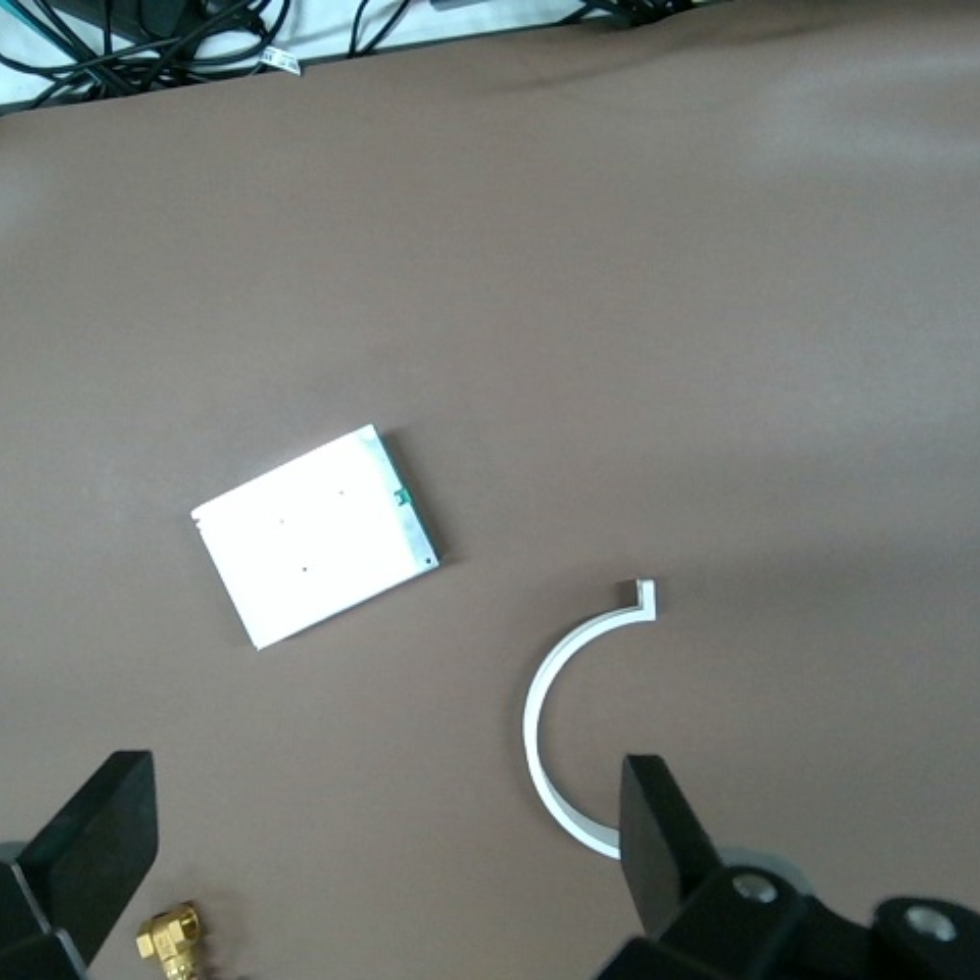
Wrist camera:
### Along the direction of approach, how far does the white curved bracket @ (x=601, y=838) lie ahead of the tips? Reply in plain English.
The fingertips would come level with the white curved bracket @ (x=601, y=838) after a forward move of 33.5 cm.

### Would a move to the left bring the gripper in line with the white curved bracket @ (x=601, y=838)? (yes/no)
no

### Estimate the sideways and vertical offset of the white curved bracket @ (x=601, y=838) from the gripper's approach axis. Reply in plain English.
The in-plane displacement from the gripper axis to the white curved bracket @ (x=601, y=838) amounts to 11.7 cm right and 19.0 cm down.

